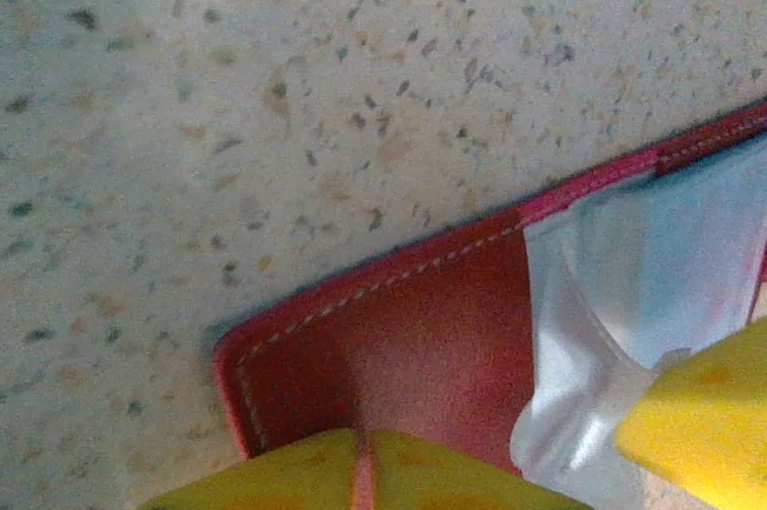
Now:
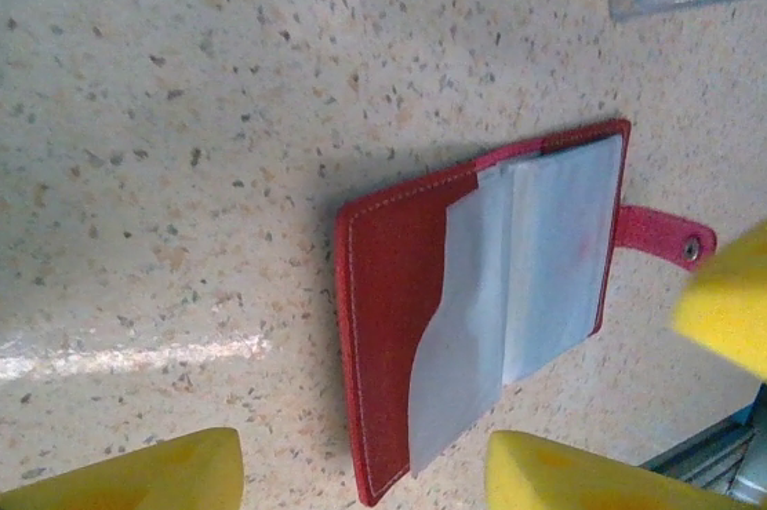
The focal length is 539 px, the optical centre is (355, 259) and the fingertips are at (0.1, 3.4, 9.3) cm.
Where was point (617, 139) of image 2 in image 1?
out of view
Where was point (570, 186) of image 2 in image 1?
[700, 225]
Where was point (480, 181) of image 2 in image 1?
[532, 242]
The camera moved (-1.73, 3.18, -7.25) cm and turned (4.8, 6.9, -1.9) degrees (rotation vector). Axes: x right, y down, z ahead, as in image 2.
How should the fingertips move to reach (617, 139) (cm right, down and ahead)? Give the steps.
Match in image 1: out of view, so can't triangulate
Estimated depth ≈ 21.8 cm
Right of the camera = (x - centre x) * depth / focal length = (617 - 355) * 21.8 / 539 = 10.6 cm
Down from the camera = (y - centre y) * depth / focal length = (139 - 259) * 21.8 / 539 = -4.9 cm
From the fingertips = (right, down, depth) - fingertips = (10.6, -4.9, 21.8) - (0.1, 3.4, 9.3) = (10.5, -8.3, 12.5) cm
If I closed now, would that point be between the fingertips? no
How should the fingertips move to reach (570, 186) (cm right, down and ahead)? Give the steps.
Match in image 1: (700, 225)
Lens distortion: small
Without the rotation = (700, 225) rotated by (-4.8, -6.9, 1.9) degrees = (615, 281)
Disparity in y = 281 - 186 = 95 px
Pixels from centre = 281 - 259 = 22 px
Depth = (focal length * move down - pixels from centre * move ahead) / disparity = (539 * 3.18 - 22 * (-7.25)) / 95 = (1714.02 - (-159.5)) / 95 = 1873.52 / 95 = 19.7 cm
Right of the camera = (x - centre x) * depth / focal length = (570 - 355) * 19.7 / 539 = 7.9 cm
Down from the camera = (y - centre y) * depth / focal length = (186 - 259) * 19.7 / 539 = -2.7 cm
From the fingertips = (right, down, depth) - fingertips = (7.9, -2.7, 19.7) - (0.1, 3.4, 9.3) = (7.8, -6.1, 10.4) cm
If I closed now, would that point be between the fingertips? no
